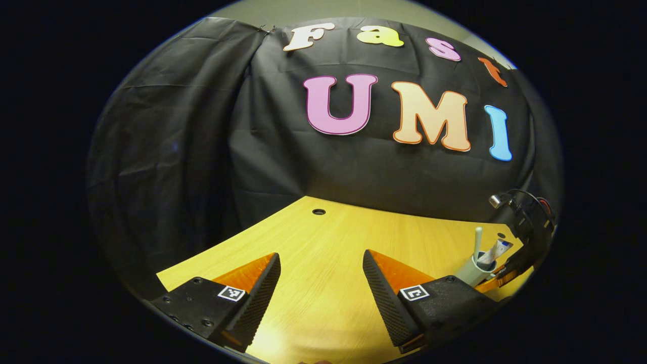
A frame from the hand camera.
Report the depth value at the spot at (393, 180). Roughly is fine. Write numbers in words.
twenty-two inches

between the spot at (321, 95) and the spot at (225, 123) which is further from camera
the spot at (225, 123)

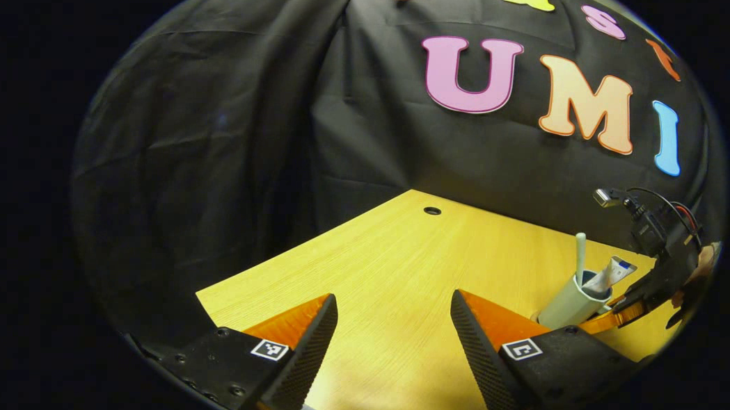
Report the depth value at the spot at (533, 294). Roughly is fine. Write numbers in words.
eleven inches

between the spot at (526, 215) and the spot at (345, 112) which is further from camera
the spot at (345, 112)

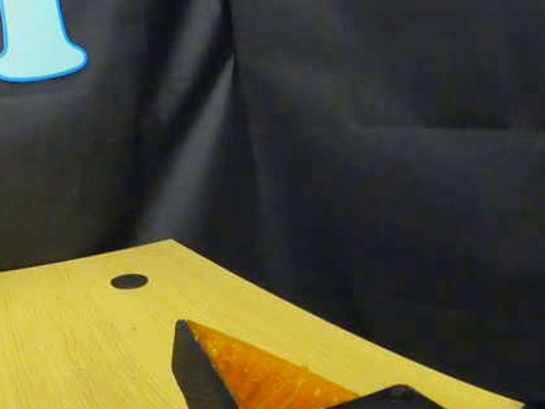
Report the depth value at the spot at (276, 167). Roughly is fine. Write numbers in words.
twenty-nine inches

between the spot at (361, 198) and the spot at (43, 340) which is further from camera
the spot at (361, 198)

